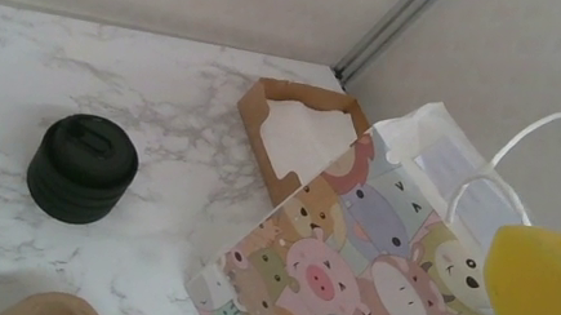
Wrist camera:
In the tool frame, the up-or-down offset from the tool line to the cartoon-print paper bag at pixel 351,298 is 224 millimeters down.
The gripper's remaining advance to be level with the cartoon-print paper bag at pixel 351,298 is 164 millimeters.
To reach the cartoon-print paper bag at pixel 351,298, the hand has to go right.
